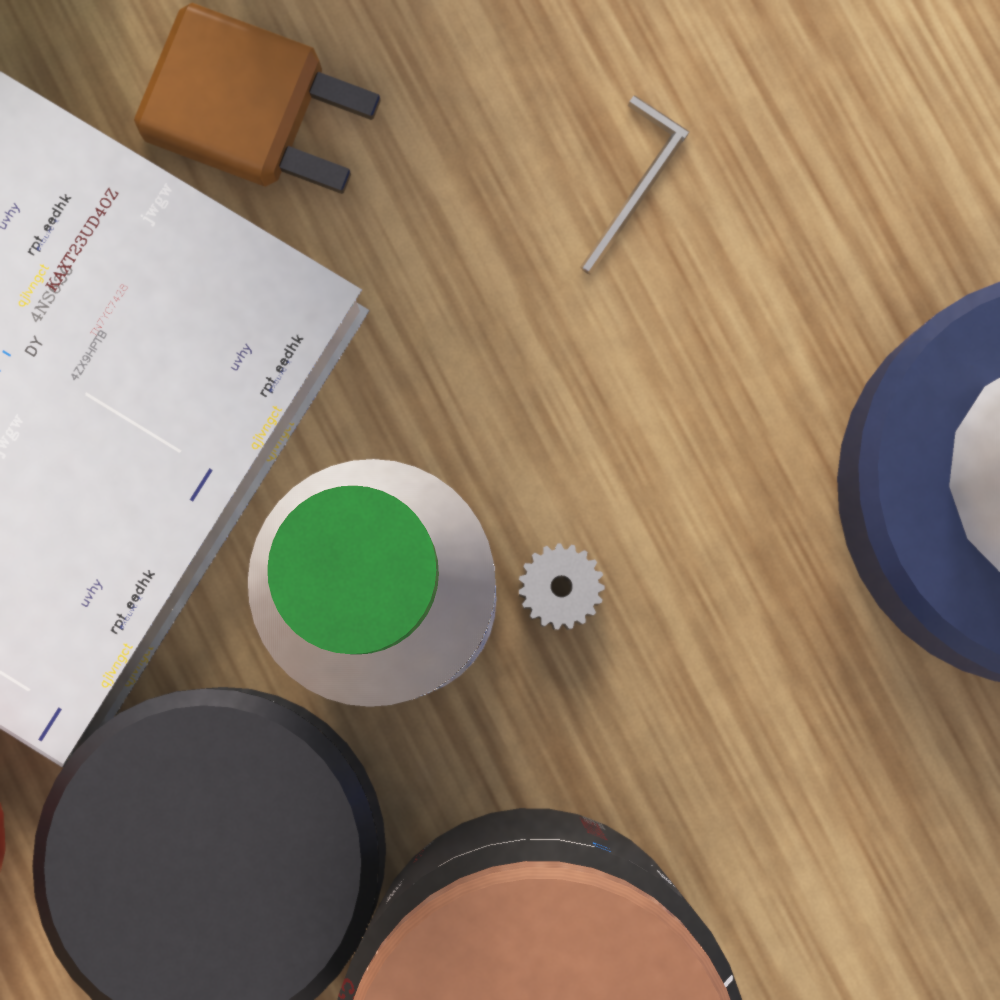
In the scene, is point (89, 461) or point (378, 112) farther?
point (378, 112)

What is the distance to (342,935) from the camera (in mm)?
409

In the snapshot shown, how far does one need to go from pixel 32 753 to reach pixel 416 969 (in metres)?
0.16

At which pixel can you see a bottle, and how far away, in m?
[372, 583], 0.300 m

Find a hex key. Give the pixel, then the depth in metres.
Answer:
(642, 184), 0.460 metres

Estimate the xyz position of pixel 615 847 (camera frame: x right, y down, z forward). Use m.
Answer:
(0.026, 0.078, 0.380)

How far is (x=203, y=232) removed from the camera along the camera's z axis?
43.5 cm

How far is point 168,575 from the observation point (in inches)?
16.78

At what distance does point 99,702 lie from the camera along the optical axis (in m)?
0.42

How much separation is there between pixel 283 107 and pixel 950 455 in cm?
19.6

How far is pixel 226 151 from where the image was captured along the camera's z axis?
45.0 centimetres

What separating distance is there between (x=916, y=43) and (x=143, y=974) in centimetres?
31.9

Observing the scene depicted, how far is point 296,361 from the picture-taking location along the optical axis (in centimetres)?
43.1

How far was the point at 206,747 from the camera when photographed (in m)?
0.41

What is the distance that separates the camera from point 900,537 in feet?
1.37

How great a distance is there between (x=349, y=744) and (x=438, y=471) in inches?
3.01

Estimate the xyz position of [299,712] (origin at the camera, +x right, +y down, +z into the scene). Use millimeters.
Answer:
(-50, 53, 425)

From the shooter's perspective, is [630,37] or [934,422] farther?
[630,37]
